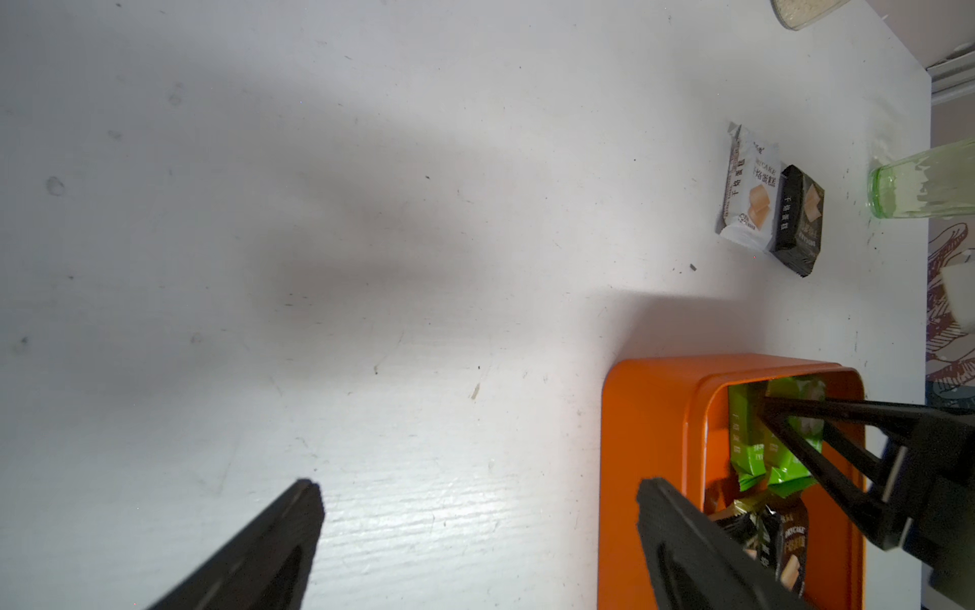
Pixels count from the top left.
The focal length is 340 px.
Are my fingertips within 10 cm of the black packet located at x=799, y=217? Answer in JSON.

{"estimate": false}

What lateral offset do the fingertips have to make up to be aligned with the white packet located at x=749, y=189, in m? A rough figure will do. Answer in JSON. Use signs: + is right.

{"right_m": 0.20}

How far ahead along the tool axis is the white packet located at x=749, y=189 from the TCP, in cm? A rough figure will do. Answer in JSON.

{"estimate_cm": 20}

